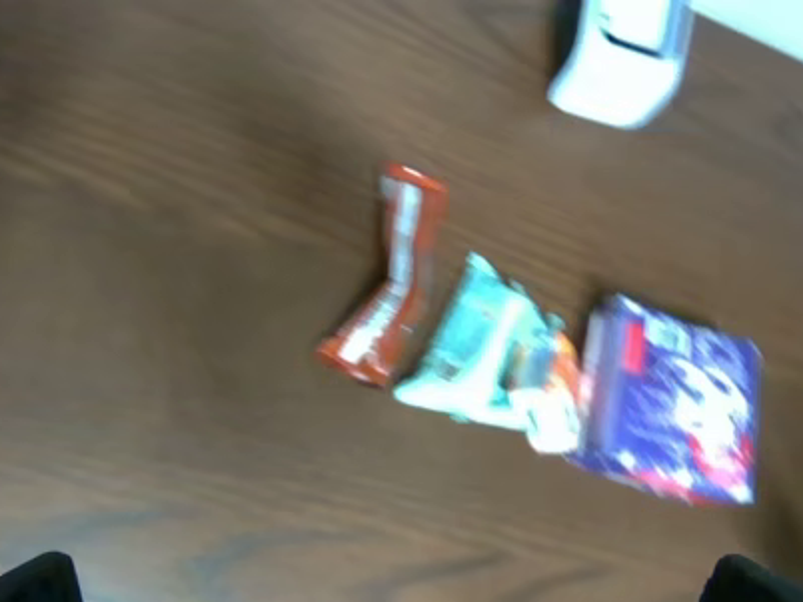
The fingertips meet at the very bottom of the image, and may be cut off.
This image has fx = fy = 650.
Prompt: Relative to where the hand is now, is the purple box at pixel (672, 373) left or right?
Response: right

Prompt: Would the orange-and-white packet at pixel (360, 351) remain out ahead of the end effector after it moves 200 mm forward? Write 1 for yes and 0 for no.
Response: 1

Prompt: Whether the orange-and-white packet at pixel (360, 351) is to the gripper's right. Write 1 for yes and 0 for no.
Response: 0

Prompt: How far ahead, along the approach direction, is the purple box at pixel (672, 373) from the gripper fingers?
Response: 33.6 cm

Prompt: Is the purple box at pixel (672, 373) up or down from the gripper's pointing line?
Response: down

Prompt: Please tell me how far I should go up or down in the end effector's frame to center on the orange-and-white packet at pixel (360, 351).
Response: 11.0 cm down

